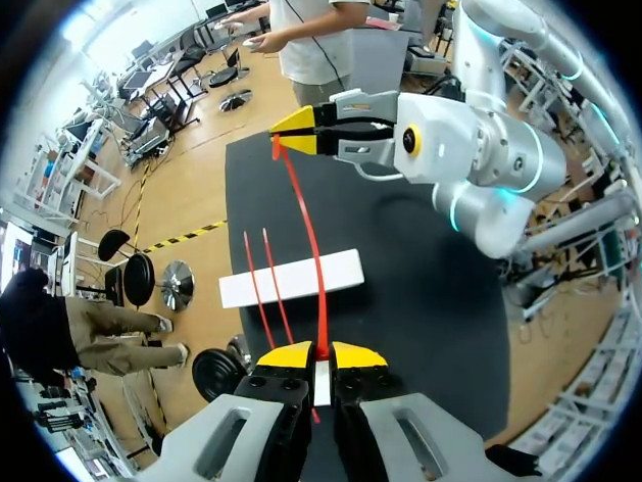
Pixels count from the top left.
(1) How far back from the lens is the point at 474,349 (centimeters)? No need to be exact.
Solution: 40
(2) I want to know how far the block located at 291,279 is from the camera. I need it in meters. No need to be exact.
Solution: 0.39
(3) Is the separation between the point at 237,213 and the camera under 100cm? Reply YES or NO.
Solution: YES.
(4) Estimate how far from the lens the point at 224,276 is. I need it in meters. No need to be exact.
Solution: 1.34
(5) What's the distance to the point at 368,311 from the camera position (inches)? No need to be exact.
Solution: 18
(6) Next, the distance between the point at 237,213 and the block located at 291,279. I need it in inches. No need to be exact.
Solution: 11
